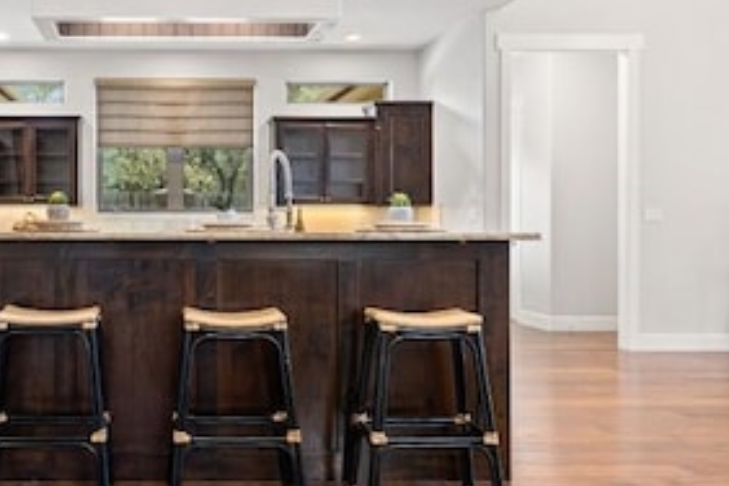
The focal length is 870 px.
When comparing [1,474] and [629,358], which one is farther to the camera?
[629,358]

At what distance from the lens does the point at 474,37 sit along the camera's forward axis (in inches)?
301

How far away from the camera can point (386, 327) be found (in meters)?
3.28

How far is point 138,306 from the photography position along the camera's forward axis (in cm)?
342

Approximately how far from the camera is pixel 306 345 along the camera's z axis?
140 inches

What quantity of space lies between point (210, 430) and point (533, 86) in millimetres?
6644

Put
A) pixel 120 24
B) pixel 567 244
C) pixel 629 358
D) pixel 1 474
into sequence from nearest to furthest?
pixel 1 474 → pixel 120 24 → pixel 629 358 → pixel 567 244

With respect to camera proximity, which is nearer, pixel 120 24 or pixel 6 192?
pixel 120 24

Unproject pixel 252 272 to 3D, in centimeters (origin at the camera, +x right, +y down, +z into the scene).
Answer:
(-46, 12, 351)

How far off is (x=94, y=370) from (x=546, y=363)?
181 inches

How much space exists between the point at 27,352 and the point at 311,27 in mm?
3388

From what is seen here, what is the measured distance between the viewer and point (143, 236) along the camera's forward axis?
338 cm

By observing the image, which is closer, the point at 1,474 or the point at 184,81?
the point at 1,474

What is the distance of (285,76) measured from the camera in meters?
8.57

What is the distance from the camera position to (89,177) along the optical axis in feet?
26.2

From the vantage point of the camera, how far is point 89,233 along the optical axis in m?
3.36

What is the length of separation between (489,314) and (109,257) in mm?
1554

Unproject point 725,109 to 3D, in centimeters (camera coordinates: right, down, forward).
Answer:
(292, -112, 795)

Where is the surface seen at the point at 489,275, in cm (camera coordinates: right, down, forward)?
(48, 13, 368)

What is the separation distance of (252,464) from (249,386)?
12.2 inches

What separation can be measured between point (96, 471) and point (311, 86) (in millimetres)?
6040

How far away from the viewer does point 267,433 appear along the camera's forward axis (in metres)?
3.47

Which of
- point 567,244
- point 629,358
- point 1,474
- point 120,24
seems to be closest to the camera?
point 1,474
